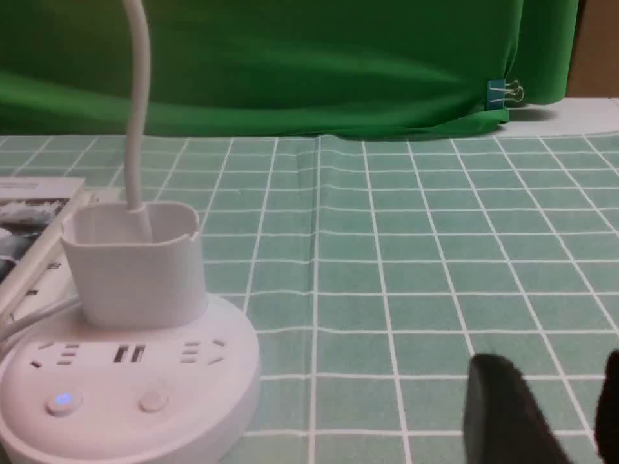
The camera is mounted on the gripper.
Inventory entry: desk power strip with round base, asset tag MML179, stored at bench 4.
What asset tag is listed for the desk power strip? MML179
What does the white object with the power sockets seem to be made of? Plastic
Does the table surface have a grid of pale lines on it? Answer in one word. Yes
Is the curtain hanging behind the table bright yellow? No, the curtain behind the table is green.
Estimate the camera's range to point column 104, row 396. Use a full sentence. From the lens, point column 104, row 396 is about 11.5 inches away.
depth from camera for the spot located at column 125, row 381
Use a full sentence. Along the camera's viewing axis, the spot located at column 125, row 381 is 11.8 inches out.
